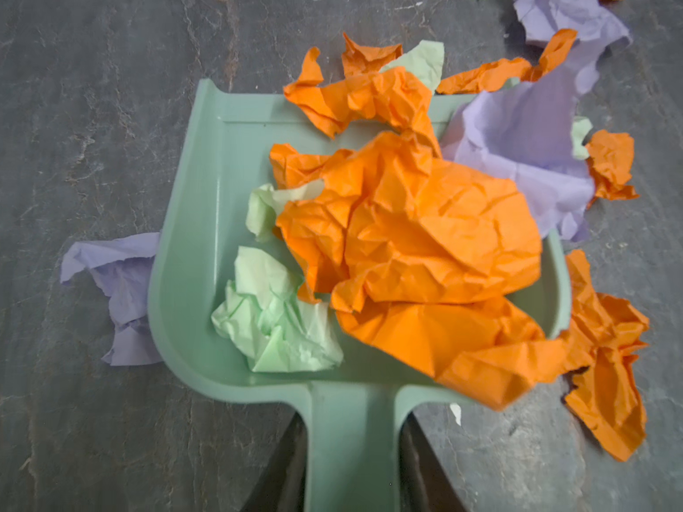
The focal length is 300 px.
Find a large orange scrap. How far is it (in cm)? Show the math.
Pixel: (415, 238)
Opposite edges: (372, 345), (524, 201)
Size in the image = √((524 − 372)² + (345 − 201)²) = 209 px
Physical size ≈ 5.8 cm
Distance from the camera = focal length × physical size / size in the image = 300 × 5.8 / 209 = 8.3 cm
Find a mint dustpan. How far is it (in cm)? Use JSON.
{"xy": [353, 402], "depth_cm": 8.4}
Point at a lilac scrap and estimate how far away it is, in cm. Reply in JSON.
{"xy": [107, 256], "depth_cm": 16.3}
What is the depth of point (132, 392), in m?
0.184
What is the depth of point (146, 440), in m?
0.177
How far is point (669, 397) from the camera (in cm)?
17.3
